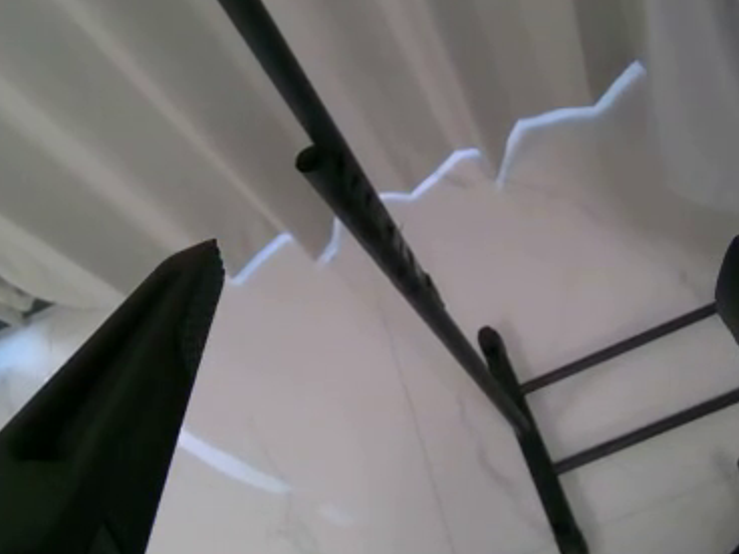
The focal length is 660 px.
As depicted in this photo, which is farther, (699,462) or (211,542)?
(211,542)

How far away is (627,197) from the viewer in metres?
1.216

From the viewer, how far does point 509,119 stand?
132.6 centimetres

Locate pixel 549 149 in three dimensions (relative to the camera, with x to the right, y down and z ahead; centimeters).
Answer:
(37.4, -26.4, 133.3)

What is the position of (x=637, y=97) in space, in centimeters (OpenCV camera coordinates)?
(54.6, -36.5, 129.2)

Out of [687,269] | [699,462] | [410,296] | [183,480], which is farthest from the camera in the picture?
[183,480]

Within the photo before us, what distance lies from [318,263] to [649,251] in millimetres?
672

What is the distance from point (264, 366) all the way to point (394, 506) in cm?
40.8

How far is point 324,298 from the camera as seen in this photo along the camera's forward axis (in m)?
1.378

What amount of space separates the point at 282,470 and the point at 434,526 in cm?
31.3

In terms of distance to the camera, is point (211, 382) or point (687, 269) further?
point (211, 382)

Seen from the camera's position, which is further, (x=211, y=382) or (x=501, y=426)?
(x=211, y=382)

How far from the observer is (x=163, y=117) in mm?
1146

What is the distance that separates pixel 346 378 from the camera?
1267mm

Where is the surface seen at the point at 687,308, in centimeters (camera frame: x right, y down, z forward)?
(53.9, 5.3, 107.0)

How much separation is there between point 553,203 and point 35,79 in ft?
3.002

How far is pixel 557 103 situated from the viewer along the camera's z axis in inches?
52.49

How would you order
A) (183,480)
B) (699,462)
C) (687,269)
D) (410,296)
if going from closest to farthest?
(410,296)
(699,462)
(687,269)
(183,480)

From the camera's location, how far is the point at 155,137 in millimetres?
1174

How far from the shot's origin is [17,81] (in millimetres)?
1019

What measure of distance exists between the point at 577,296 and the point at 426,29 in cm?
53.5

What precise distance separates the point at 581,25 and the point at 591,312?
524 millimetres

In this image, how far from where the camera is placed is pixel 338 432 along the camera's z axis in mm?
1220
